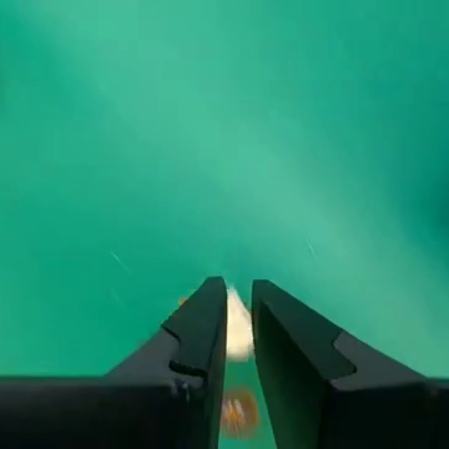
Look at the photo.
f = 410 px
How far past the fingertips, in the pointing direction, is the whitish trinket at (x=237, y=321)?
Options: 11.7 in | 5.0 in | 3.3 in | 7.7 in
3.3 in

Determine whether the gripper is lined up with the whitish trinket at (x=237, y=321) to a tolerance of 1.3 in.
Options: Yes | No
No

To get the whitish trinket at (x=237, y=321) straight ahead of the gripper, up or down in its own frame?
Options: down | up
down

